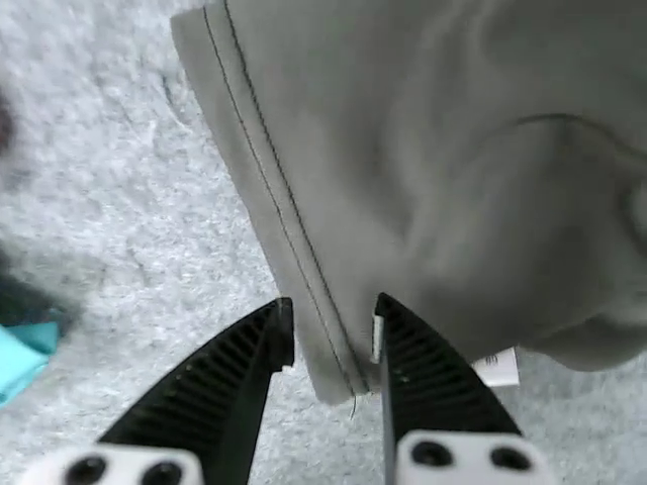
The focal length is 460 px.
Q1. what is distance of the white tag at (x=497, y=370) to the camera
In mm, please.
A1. 203 millimetres.

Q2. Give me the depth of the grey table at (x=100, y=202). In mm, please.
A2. 180 millimetres.

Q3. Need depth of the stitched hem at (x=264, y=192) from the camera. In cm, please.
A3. 17.7 centimetres.

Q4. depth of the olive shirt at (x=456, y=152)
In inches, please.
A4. 6.7 inches.

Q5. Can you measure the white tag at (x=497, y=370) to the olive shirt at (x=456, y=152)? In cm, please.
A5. 10.0 centimetres.

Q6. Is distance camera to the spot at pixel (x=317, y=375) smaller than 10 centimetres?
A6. Nope.

